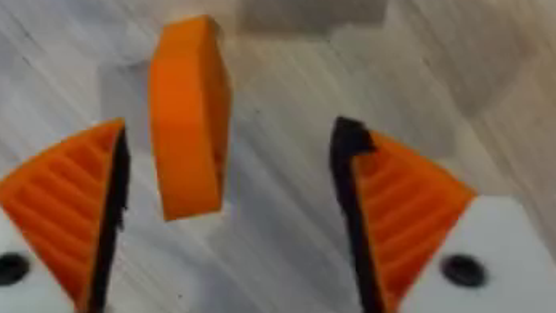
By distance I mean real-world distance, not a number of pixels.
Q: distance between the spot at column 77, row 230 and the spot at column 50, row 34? roughly 11.9 centimeters
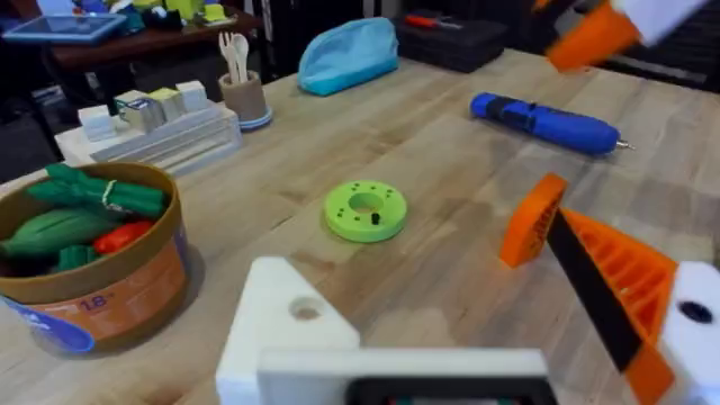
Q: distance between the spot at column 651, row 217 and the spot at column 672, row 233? roughly 2.7 centimeters
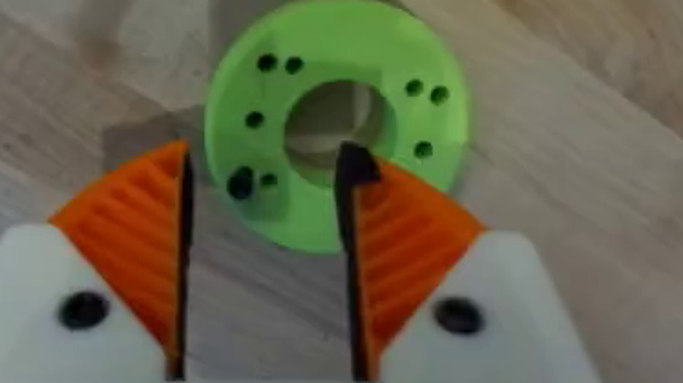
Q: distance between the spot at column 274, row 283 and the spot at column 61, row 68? roughly 11.1 centimeters
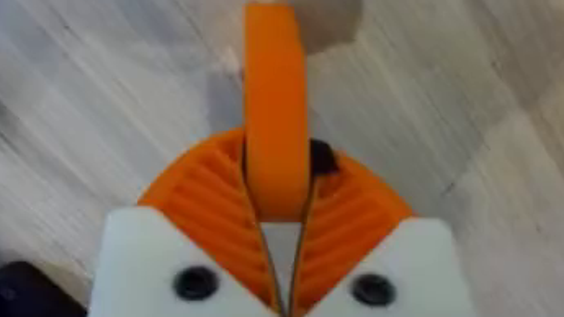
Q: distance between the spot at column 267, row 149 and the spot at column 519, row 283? roughly 19.2 centimeters
